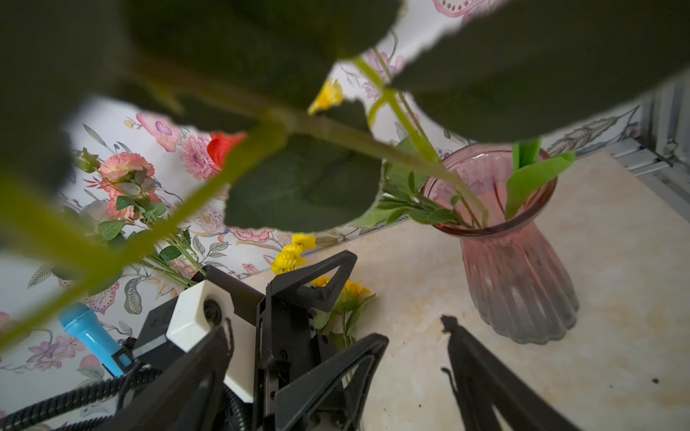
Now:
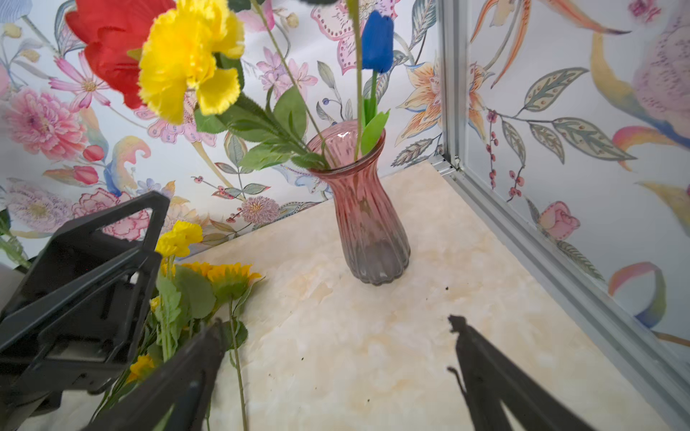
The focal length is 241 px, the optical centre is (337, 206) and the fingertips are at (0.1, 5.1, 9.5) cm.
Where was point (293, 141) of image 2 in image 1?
[413, 204]
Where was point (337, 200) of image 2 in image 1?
[469, 251]
